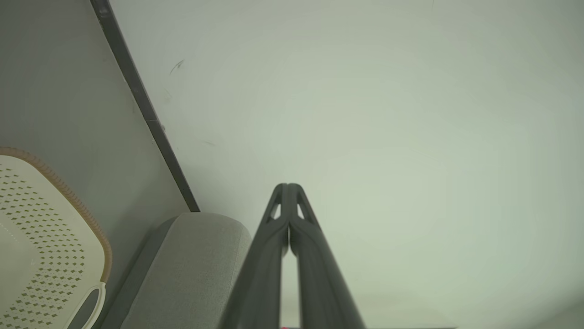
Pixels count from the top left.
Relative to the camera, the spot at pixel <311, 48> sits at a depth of 26 in.
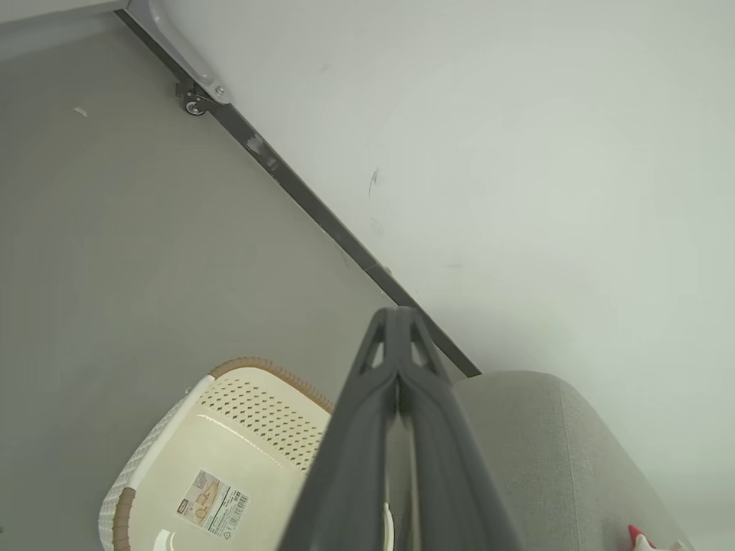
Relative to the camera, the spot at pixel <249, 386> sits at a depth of 20 in.
